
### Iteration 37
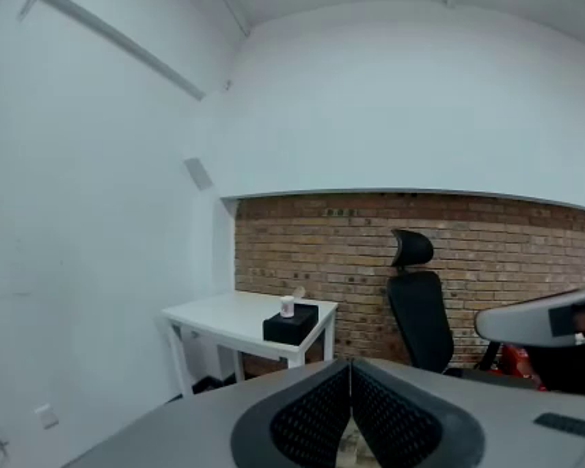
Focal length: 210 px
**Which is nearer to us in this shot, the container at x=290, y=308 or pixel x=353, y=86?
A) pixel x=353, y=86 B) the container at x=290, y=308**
B) the container at x=290, y=308

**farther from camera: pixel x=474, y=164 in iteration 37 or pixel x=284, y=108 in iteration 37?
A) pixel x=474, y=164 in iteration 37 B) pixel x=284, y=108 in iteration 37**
B) pixel x=284, y=108 in iteration 37


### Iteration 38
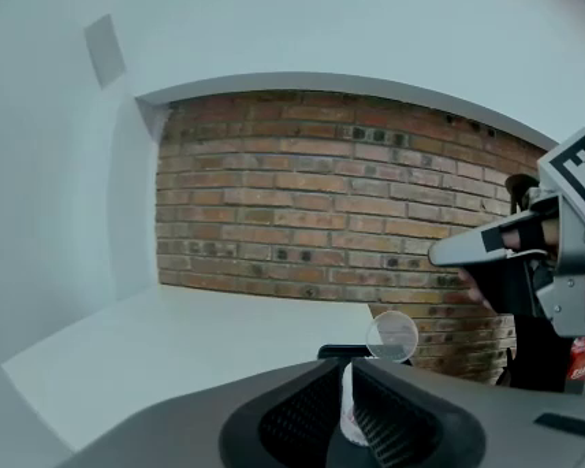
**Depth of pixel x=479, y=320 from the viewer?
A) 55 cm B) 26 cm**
A) 55 cm

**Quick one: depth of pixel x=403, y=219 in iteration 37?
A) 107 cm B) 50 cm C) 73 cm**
A) 107 cm

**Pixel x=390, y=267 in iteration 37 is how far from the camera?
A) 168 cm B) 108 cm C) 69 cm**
B) 108 cm

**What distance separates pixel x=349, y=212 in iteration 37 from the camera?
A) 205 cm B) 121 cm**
B) 121 cm

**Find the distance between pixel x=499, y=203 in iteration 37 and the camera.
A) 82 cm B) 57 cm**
A) 82 cm

